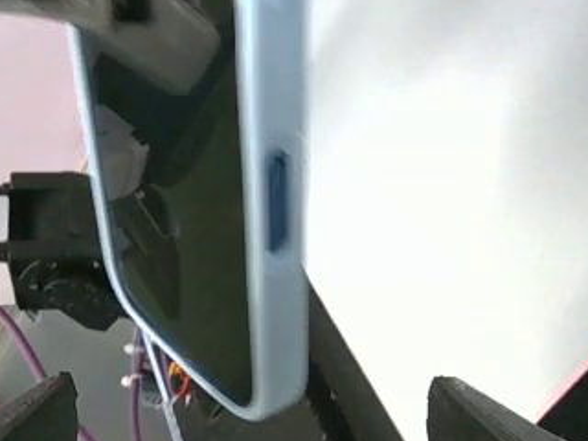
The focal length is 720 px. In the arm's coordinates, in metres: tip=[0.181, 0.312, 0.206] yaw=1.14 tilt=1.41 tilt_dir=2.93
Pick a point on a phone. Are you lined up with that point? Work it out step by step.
Phone: pixel (203, 232)
Spot straight below the gripper: (252, 387)
Error right in the image ≈ 0.012 m, ignoring height (the point only appears left of the landing spot because of the viewpoint)
Error up in the image ≈ 0.024 m
Image right, in the arm's axes = (cos(yaw), sin(yaw)) = (cos(1.14), sin(1.14)) = (0.418, 0.909)
Image up, in the arm's axes = (-sin(yaw), cos(yaw)) = (-0.909, 0.418)
Move = error right × image right + error up × image up = 0.012 × (0.418, 0.909) + 0.024 × (-0.909, 0.418) = (-0.017, 0.021) m
Target = tip + move = (0.181, 0.312) + (-0.017, 0.021) = (0.164, 0.333) m
Length of the move = √((-0.017)² + 0.021²) = 0.027 m
Lined up (within 0.02 m)? 0.027 ≥ 0.02, so no
